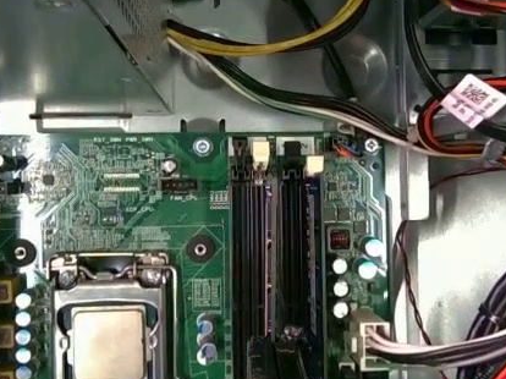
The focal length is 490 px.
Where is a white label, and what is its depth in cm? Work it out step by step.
Position in the image: (472, 100)
Endpoints: (458, 84), (491, 117)
Apparent size = sqrt((491 - 458)**2 + (117 - 84)**2) = 47 px
True size ~ 1.4 cm
Depth = focal length * true size / apparent size = 490 * 1.4 / 47 = 14.6 cm
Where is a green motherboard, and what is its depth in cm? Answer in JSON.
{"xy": [48, 280], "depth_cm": 19.9}
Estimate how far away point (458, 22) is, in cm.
20.7
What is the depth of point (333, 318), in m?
0.198
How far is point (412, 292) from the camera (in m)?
0.215
